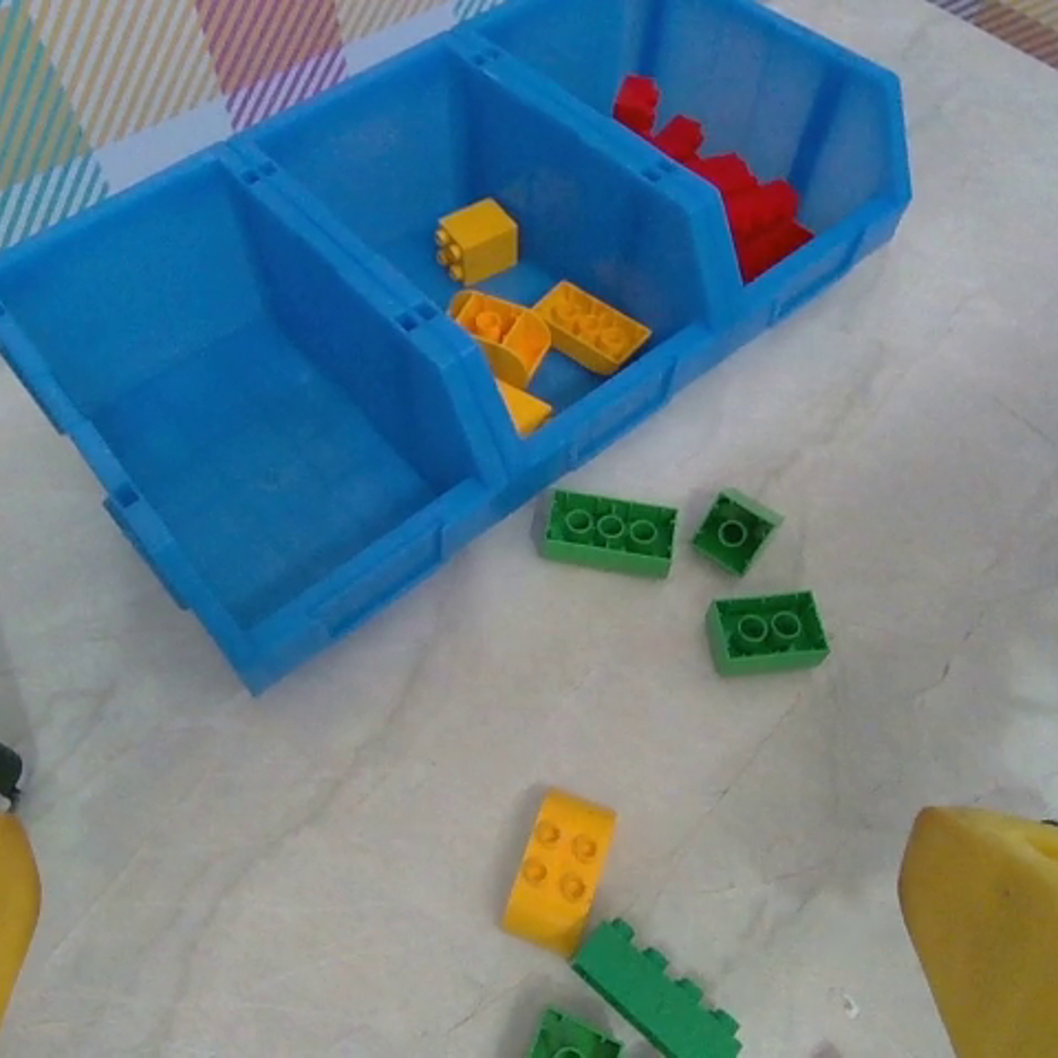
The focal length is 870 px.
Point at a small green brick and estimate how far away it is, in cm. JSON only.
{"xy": [591, 530], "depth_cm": 43.6}
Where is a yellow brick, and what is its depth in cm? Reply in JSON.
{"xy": [571, 836], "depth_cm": 36.1}
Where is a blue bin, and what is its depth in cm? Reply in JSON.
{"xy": [234, 331], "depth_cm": 53.1}
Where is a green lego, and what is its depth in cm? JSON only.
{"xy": [664, 1008], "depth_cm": 31.6}
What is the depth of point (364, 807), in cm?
38.9
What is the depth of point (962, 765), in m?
0.386
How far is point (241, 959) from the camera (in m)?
0.359
